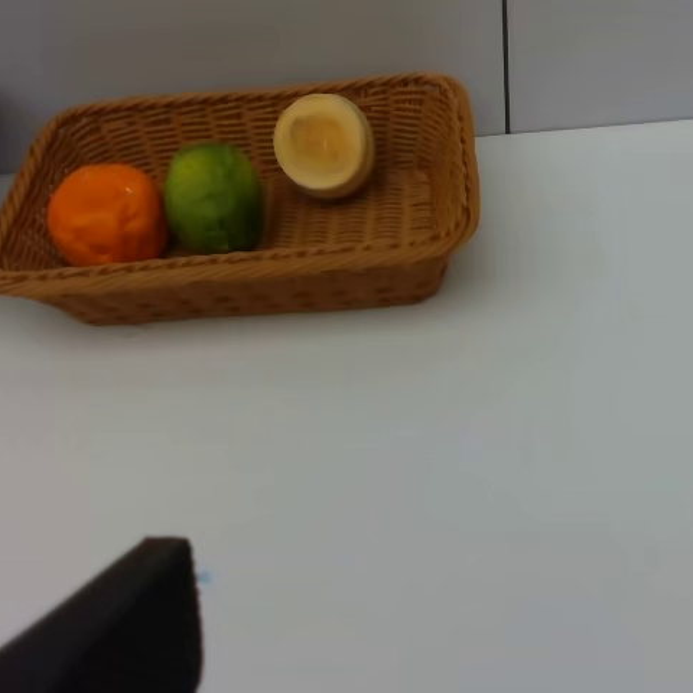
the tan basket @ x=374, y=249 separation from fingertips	38.2 cm
